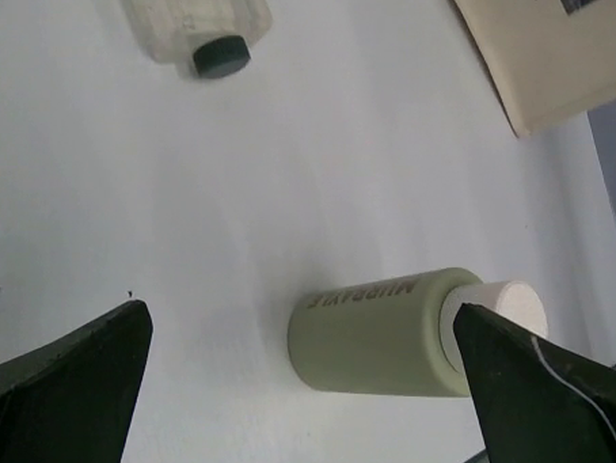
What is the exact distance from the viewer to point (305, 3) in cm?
43.7

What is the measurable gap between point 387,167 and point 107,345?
36.5cm

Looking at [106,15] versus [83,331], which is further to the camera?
[106,15]

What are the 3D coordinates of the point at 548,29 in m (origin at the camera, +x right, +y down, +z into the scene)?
(0.243, -0.204, 0.533)

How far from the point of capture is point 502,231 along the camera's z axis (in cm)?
54.5

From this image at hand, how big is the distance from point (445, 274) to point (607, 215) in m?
0.550

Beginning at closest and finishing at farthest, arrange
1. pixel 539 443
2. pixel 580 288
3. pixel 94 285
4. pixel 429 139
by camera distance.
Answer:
pixel 539 443 < pixel 94 285 < pixel 429 139 < pixel 580 288

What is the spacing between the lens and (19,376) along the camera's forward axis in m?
0.090

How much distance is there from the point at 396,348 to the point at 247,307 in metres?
0.108

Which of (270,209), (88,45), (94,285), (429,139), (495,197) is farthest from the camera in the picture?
(495,197)

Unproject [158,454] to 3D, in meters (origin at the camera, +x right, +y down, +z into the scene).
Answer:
(-0.083, 0.123, 0.288)

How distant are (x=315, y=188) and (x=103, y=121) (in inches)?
6.18

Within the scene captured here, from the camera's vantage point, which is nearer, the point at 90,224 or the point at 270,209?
the point at 90,224

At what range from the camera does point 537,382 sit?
0.098m

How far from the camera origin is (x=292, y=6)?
1.398 ft

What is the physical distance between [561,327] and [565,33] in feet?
1.017

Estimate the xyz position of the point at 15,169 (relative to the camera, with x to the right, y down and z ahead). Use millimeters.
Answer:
(-152, -32, 276)

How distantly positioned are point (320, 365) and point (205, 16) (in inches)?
8.91

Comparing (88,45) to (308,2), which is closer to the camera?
(88,45)

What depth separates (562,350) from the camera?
0.105m

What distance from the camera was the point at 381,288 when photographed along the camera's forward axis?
30.7 cm

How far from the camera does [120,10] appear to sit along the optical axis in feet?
1.091

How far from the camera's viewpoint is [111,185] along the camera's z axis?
305mm
